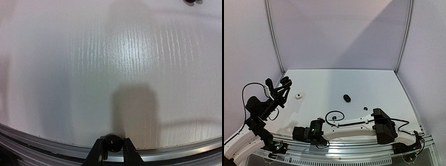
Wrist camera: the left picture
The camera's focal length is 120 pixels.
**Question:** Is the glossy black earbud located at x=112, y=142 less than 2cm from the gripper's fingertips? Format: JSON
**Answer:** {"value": true}

